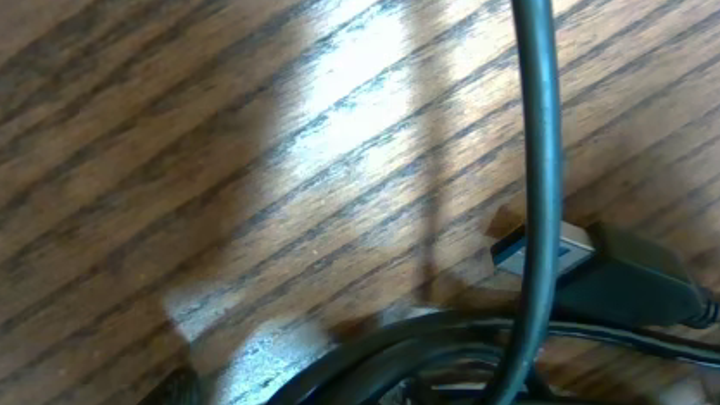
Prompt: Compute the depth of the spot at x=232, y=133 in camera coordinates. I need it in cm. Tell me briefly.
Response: Depth: 8.0 centimeters.

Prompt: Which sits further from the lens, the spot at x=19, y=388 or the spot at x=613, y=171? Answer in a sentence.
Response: I think the spot at x=613, y=171.

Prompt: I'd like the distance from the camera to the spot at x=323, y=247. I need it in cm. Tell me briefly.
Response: Around 9.2 centimeters.

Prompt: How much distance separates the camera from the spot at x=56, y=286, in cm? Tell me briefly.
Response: Around 8.0 centimeters.

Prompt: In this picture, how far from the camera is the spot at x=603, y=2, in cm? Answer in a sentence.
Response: It's 9.3 centimeters away.

